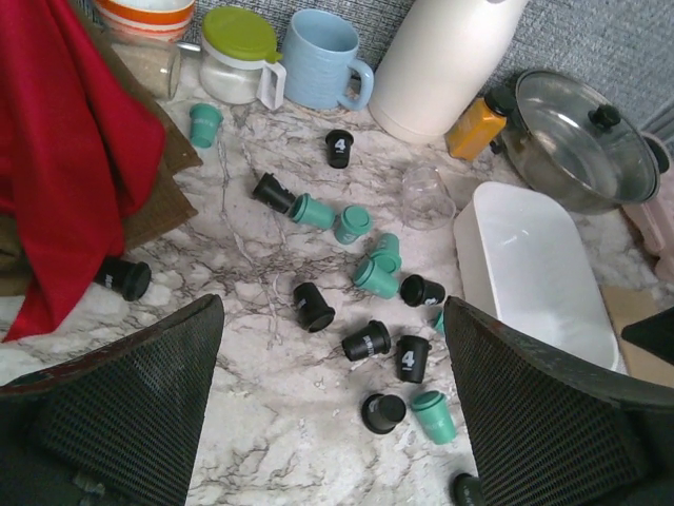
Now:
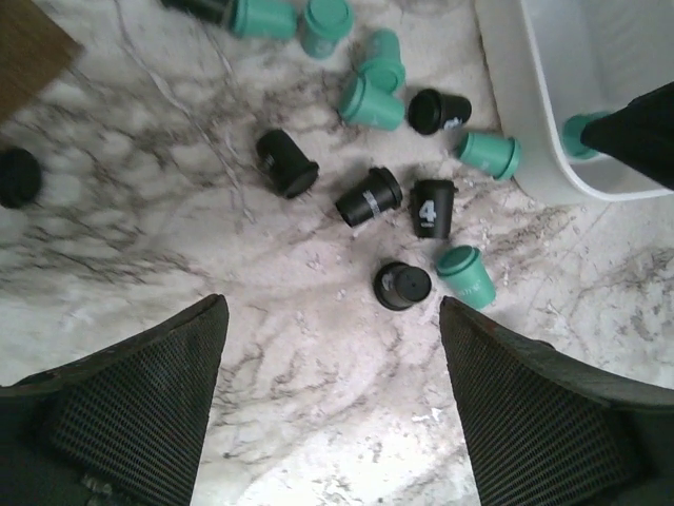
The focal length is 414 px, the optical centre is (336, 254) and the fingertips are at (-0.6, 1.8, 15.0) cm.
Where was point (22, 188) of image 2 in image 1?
[139, 288]
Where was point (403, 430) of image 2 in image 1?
out of view
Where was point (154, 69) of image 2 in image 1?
[236, 231]
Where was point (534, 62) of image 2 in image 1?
[486, 262]
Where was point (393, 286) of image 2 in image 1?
[377, 407]
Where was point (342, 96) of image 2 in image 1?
[357, 270]
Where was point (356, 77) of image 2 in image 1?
[368, 259]
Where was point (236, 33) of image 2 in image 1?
[294, 220]
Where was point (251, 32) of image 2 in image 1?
[304, 221]
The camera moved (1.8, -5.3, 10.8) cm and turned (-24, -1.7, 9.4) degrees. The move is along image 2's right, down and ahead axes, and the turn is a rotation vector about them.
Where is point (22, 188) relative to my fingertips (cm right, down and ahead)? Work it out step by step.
In image 1: (139, 288)
Lens distortion: small
With the camera's turn undone = (139, 288) rotated by (24, 1.7, -9.4) degrees = (141, 143)
Parallax in x = 141 - 22 = 119 px
Pixels from centre = 141 - 336 = -195 px
Depth = (focal length · move right - pixels from centre · move ahead) / parallax = (414 · 1.8 - (-195) · 10.8) / 119 = (745.2 - (-2106)) / 119 = 2851.2 / 119 = 24.0 cm
Right of the camera ≈ -18.5 cm
Down from the camera ≈ -3.9 cm
Offset = (right, down, depth) - fingertips = (-18.5, -3.9, 24.0) - (-0.6, 1.8, 15.0) = (-17.9, -5.7, 9.0) cm
Between the fingers? no
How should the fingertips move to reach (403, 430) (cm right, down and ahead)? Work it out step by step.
In image 1: out of view, so can't triangulate
Depth by eye ≈ 30.2 cm
Right of the camera = (x - centre x) · depth / focal length = (403 - 336) · 30.2 / 414 = 4.9 cm
Down from the camera = (y - centre y) · depth / focal length = (430 - 254) · 30.2 / 414 = 12.8 cm
Offset = (right, down, depth) - fingertips = (4.9, 12.8, 30.2) - (-0.6, 1.8, 15.0) = (5.5, 11.0, 15.2) cm
Between the fingers? no
